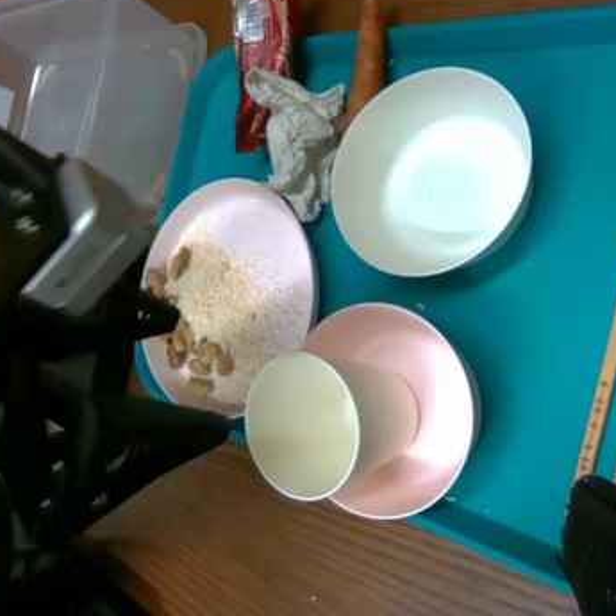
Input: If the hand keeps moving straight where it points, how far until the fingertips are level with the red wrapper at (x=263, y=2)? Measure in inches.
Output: 16.2 in
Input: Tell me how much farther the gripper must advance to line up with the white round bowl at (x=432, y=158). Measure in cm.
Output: 28.8 cm
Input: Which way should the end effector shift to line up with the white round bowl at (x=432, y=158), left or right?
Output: Right
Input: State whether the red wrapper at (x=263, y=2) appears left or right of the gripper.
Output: Left
